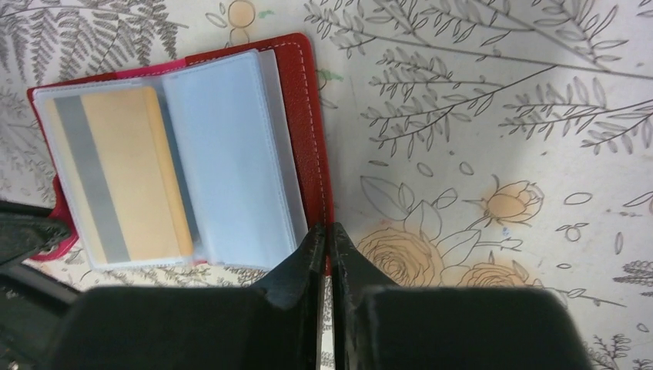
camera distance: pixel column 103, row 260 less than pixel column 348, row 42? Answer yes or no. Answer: No.
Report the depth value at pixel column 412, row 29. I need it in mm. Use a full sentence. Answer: Looking through the camera, pixel column 412, row 29 is about 121mm away.
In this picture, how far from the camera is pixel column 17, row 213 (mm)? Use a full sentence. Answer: The photo places pixel column 17, row 213 at a depth of 168mm.
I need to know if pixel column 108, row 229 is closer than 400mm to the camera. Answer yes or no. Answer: Yes.
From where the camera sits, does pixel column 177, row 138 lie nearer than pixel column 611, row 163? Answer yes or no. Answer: No.
